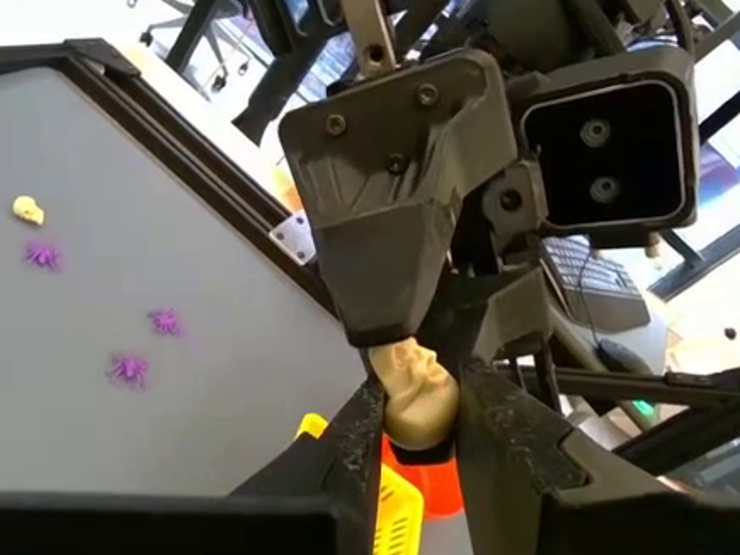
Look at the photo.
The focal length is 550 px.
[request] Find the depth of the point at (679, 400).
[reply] 53.4 centimetres
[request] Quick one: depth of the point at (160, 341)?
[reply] 42.3 centimetres
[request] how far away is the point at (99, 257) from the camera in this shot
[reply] 43.6 centimetres
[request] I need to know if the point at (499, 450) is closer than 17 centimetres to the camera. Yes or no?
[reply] yes
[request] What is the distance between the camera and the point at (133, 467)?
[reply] 34.4 centimetres
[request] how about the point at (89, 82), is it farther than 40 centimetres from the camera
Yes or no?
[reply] yes
